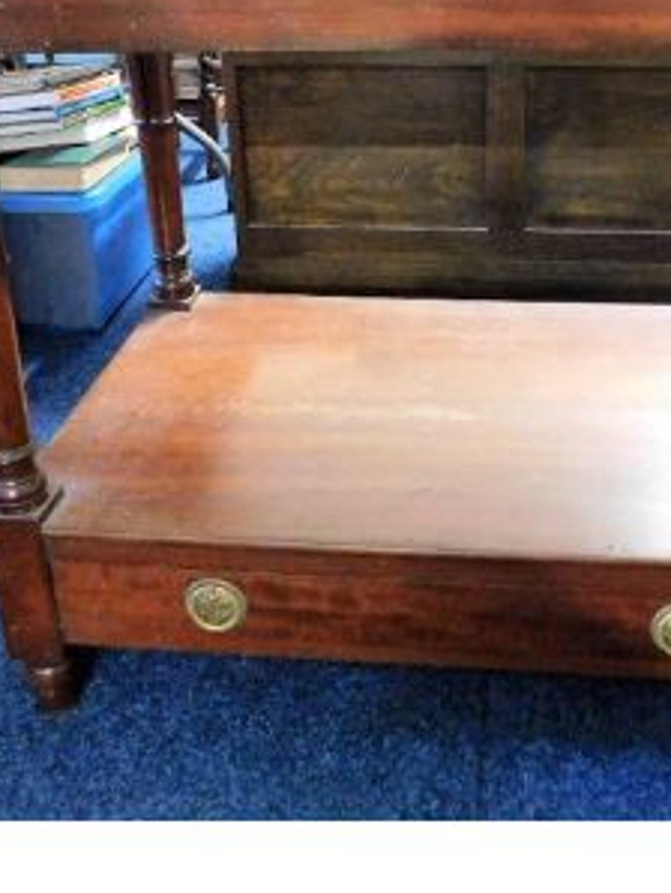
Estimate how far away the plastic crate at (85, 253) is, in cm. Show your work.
Edges: (135, 152), (24, 326)
Real span ≈ 34.0 cm
Span in pixels = √((135 - 24)² + (326 - 152)²) = 206 px
Focal length ≈ 1070 px
Depth = focal length × real span / span in pixels = 1070 × 34.0 / 206 = 176.6 cm
